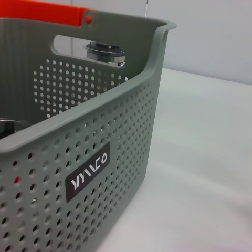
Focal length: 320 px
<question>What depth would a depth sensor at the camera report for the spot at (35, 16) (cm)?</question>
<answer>About 41.9 cm from the camera.</answer>
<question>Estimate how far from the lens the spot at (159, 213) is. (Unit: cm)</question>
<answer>About 34.7 cm from the camera.</answer>
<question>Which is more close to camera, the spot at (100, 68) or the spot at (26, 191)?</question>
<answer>The spot at (26, 191) is closest.</answer>
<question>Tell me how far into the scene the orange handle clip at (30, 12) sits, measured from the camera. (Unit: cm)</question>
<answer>Close to 41.9 cm.</answer>
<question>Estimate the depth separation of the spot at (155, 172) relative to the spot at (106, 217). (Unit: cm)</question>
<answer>Depth difference is 13.3 cm.</answer>
